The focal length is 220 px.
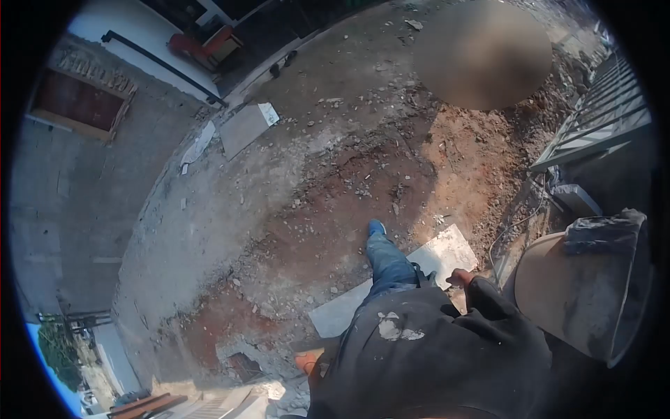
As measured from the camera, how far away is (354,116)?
4.655 feet

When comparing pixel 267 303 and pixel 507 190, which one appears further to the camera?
pixel 267 303

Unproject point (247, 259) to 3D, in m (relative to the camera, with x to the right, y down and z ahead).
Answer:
(-0.714, 0.346, 1.562)

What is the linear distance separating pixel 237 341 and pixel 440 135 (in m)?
2.40

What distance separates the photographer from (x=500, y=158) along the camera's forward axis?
117.5cm

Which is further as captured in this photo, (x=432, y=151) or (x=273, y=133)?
(x=273, y=133)

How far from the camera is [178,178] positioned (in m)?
1.80

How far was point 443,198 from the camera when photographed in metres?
1.28

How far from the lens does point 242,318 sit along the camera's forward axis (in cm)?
160.3

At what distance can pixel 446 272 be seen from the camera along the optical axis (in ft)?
3.68

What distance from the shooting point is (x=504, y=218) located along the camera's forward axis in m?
1.13

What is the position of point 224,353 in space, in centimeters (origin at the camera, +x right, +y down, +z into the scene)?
(-112.6, 137.6, 158.0)

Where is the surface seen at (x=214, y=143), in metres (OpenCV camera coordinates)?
(-1.162, -0.679, 1.690)

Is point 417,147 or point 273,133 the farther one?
point 273,133

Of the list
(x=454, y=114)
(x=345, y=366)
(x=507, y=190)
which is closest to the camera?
(x=345, y=366)

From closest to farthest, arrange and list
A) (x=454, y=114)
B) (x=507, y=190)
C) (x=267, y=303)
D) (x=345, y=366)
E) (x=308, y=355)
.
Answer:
(x=345, y=366) → (x=308, y=355) → (x=507, y=190) → (x=454, y=114) → (x=267, y=303)

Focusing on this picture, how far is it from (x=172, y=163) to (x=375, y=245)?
229.0cm

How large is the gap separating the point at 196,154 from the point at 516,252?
2.75 metres

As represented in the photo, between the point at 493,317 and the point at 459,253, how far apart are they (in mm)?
1071

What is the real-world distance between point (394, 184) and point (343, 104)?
70.9cm

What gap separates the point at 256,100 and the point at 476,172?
6.188ft

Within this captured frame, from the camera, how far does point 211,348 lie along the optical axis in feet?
5.47

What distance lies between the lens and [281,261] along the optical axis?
4.973 ft
